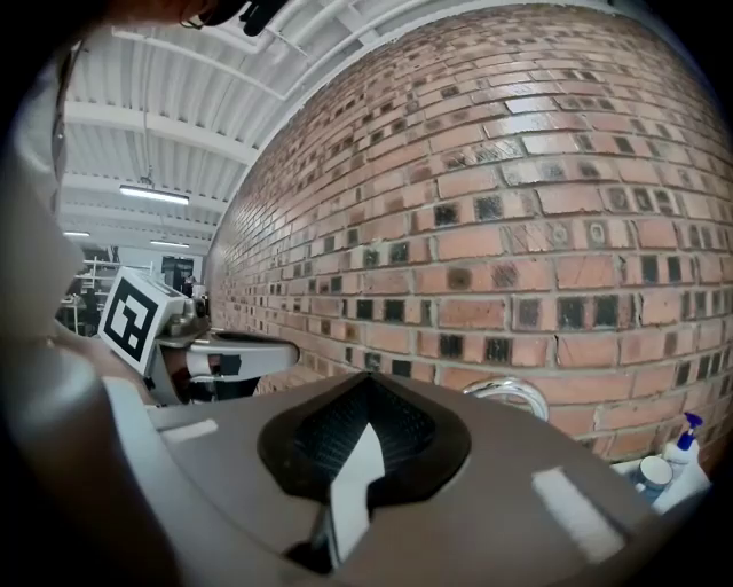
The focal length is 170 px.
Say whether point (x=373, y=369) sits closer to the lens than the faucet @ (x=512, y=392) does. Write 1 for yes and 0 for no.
0
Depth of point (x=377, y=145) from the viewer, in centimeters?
Approximately 40.1 cm.
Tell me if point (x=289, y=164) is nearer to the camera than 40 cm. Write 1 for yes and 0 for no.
0
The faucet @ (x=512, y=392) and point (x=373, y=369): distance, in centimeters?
Close to 28.5 cm.
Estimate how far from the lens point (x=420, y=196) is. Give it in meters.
That's 0.327 m.
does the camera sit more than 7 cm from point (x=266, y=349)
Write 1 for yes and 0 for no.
1
